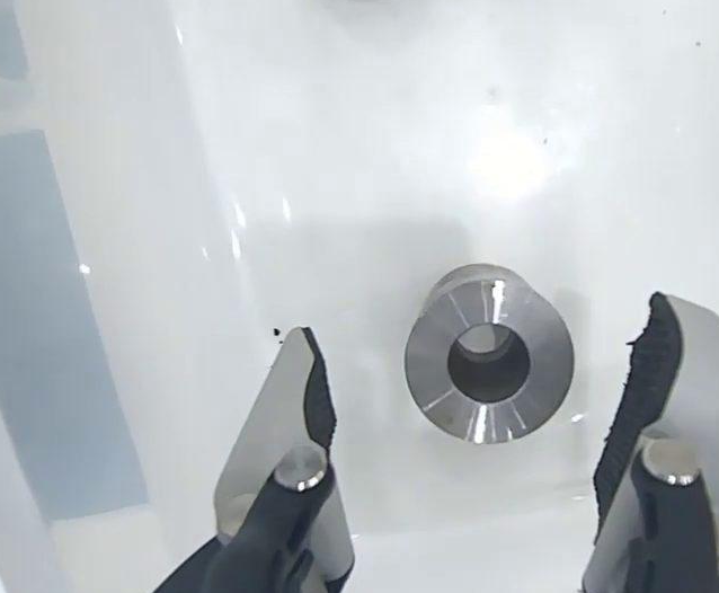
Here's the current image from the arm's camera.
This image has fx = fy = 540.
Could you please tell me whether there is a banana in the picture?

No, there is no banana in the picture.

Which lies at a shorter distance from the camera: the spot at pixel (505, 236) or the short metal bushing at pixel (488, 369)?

It looks like the short metal bushing at pixel (488, 369) is nearer.

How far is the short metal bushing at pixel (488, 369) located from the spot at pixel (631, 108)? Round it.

approx 9 cm

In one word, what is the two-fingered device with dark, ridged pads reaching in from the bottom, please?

Gripper

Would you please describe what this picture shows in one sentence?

A hollow, round, silver metal part sits on a shiny white surface between the two open fingers of a gripper.

